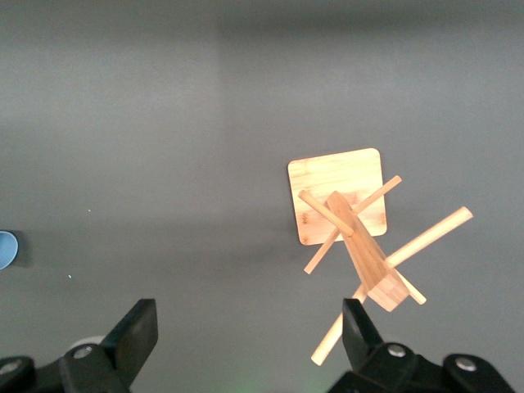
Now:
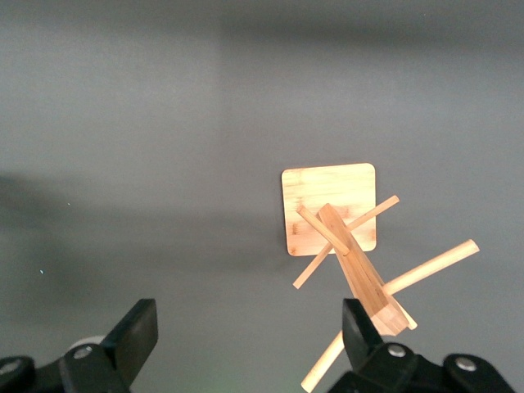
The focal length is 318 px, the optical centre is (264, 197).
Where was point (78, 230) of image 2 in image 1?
[99, 234]
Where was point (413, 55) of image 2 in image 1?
[409, 37]
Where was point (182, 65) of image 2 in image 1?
[184, 69]
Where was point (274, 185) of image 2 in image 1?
[281, 177]
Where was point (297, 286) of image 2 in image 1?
[308, 272]
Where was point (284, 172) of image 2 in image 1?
[290, 163]
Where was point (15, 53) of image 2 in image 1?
[31, 73]
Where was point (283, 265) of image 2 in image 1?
[296, 255]
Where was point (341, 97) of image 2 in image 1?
[340, 85]
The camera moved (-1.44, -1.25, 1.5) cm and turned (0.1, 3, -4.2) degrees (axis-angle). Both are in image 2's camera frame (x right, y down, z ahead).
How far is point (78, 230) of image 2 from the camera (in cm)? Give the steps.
Same point in image 1: (99, 234)
Lens distortion: small
Corrected for the turn = (99, 234) rotated by (-0.1, -3, 4.2) degrees = (75, 222)
Shift in y = 222 - 230 = -8 px, too small to triangulate
Depth by eye ≈ 60.3 cm
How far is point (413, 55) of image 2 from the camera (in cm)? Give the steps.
Same point in image 1: (409, 37)
Lens distortion: small
Corrected for the turn = (409, 37) rotated by (-0.1, -3, 4.2) degrees = (400, 52)
Shift in x = 400 - 413 = -13 px
Pixels from centre = 400 - 264 = 136 px
Depth = (focal length · move right - pixels from centre · move ahead) / shift = (318 · (-1.44) - 136 · 1.5) / (-13) = (-457.92 - 204) / (-13) = -661.92 / (-13) = 50.9 cm
